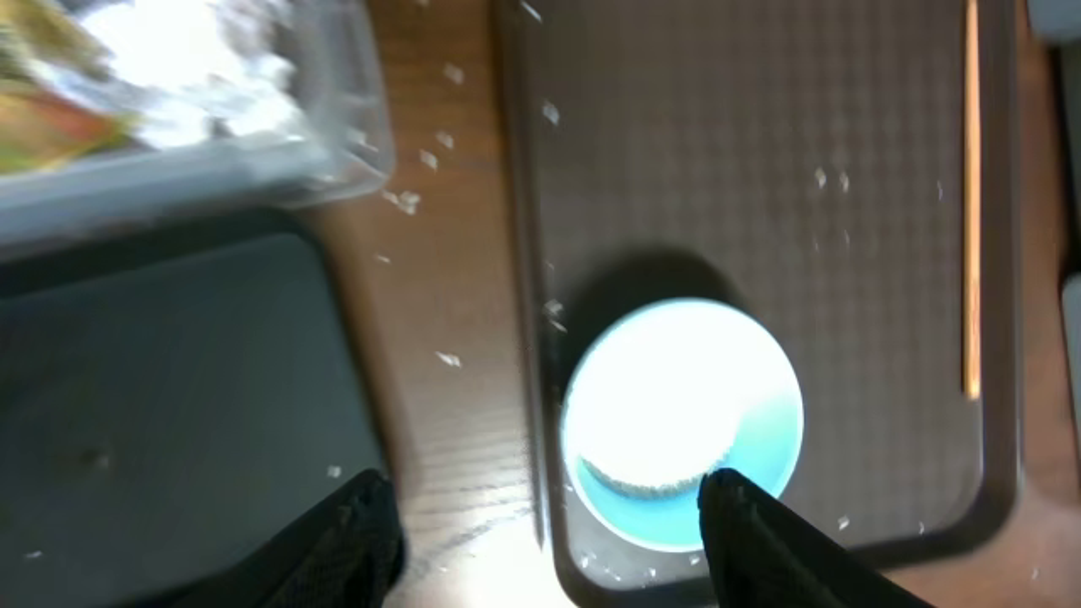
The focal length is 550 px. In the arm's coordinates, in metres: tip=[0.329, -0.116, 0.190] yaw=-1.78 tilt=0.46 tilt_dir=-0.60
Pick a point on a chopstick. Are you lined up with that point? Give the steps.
Chopstick: at (973, 380)
Where the gripper would land: (473, 357)
Error right in the picture ≈ 0.309 m
Error up in the picture ≈ -0.019 m
Picture right, in the arm's axes = (cos(yaw), sin(yaw)) = (cos(-1.78), sin(-1.78)) = (-0.208, -0.978)
Picture up, in the arm's axes = (-sin(yaw), cos(yaw)) = (0.978, -0.208)
Move = error right × picture right + error up × picture up = 0.309 × (-0.208, -0.978) + (-0.019) × (0.978, -0.208) = (-0.083, -0.298) m
Target = tip + move = (0.329, -0.116) + (-0.083, -0.298) = (0.246, -0.414) m
Distance to move = √((-0.083)² + (-0.298)²) = 0.309 m
Lined up (within 0.02 m)? 0.309 ≥ 0.02, so no
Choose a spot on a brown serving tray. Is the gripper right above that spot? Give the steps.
Brown serving tray: at (737, 176)
Where the gripper would land: (473, 357)
Error right in the picture ≈ 0.146 m
Error up in the picture ≈ 0.099 m
Picture right, in the arm's axes = (cos(yaw), sin(yaw)) = (cos(-1.78), sin(-1.78)) = (-0.208, -0.978)
Picture up, in the arm's axes = (-sin(yaw), cos(yaw)) = (0.978, -0.208)
Move = error right × picture right + error up × picture up = 0.146 × (-0.208, -0.978) + 0.099 × (0.978, -0.208) = (0.066, -0.163) m
Target = tip + move = (0.329, -0.116) + (0.066, -0.163) = (0.395, -0.279) m
Distance to move = √(0.066² + (-0.163)²) = 0.176 m
Lined up (within 0.02 m)? 0.176 ≥ 0.02, so no
